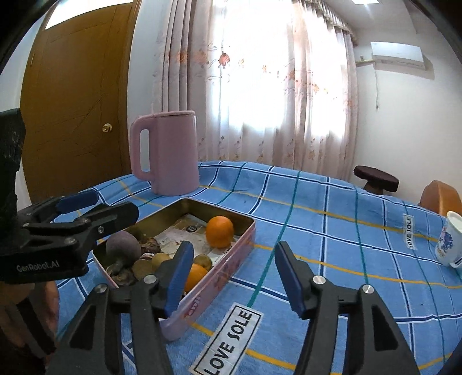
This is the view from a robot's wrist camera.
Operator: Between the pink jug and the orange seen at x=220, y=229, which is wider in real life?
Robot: the pink jug
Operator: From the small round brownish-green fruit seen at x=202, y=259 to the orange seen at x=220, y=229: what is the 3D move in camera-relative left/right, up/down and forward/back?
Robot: 1.9 centimetres to the right, 3.1 centimetres up and 4.4 centimetres forward
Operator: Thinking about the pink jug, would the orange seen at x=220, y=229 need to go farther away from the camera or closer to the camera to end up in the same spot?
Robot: farther
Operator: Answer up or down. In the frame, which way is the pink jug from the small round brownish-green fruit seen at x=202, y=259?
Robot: up
